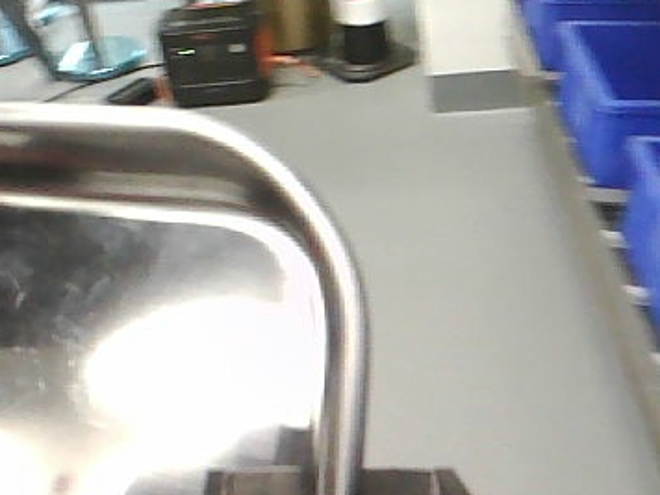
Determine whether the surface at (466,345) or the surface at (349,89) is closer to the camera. Of the two, the surface at (466,345) and the surface at (349,89), the one nearest the camera is the surface at (466,345).
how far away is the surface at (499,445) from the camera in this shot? The camera's distance to the surface at (499,445) comes out to 1.51 m.
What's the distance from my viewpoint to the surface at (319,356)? The depth of the surface at (319,356) is 0.14 m.
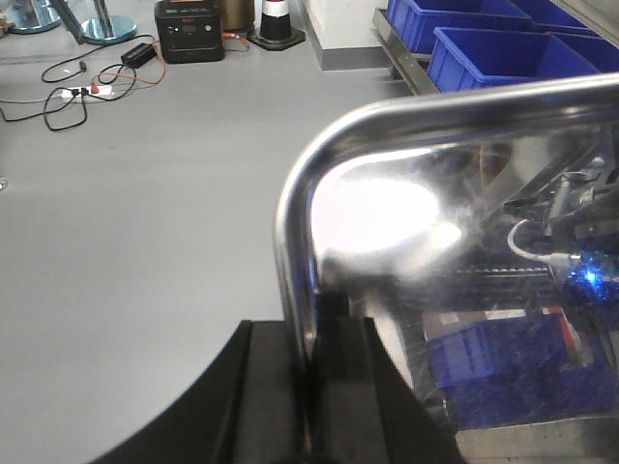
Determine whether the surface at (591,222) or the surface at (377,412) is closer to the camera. Of the two, the surface at (591,222) and the surface at (377,412), the one nearest the camera is the surface at (377,412).
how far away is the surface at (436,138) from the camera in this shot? The camera's distance to the surface at (436,138) comes out to 0.16 m.
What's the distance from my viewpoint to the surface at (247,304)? The depth of the surface at (247,304) is 1.39 m.
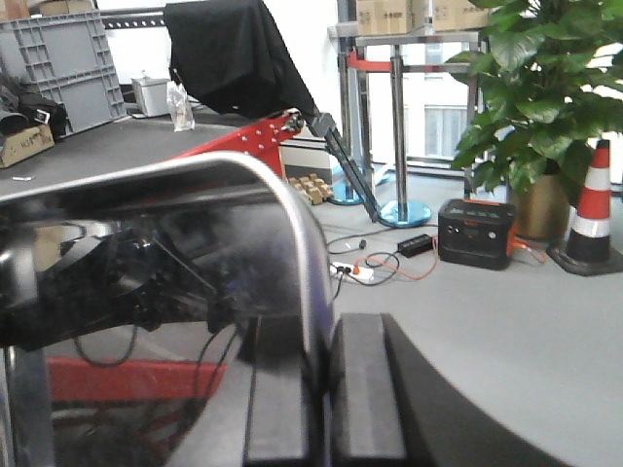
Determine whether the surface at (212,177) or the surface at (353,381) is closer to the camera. Of the two, the surface at (212,177) and the surface at (353,381), the one nearest the camera is the surface at (353,381).
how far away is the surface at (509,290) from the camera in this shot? The camera's distance to the surface at (509,290) comes out to 1.93 m.
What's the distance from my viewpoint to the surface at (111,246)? The depth of the surface at (111,246) is 0.20 m.
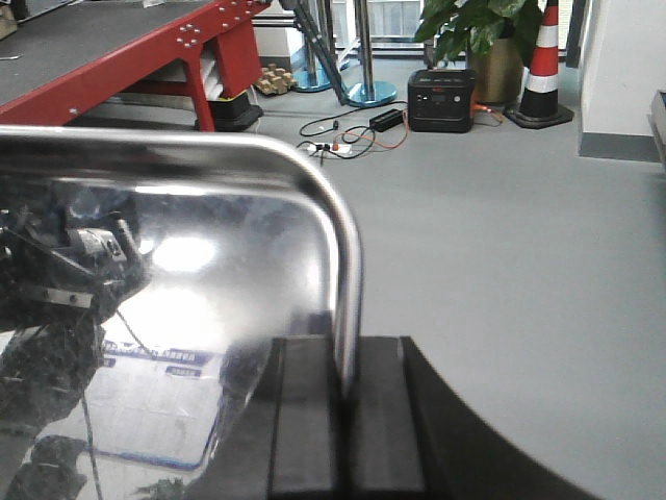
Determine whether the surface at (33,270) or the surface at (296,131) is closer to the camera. Of the two, the surface at (33,270) and the surface at (296,131), the one nearest the camera is the surface at (33,270).
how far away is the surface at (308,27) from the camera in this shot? The camera's distance to the surface at (308,27) comes out to 2.37 m.
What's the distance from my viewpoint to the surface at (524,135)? The depth of the surface at (524,135) is 2.37 m.
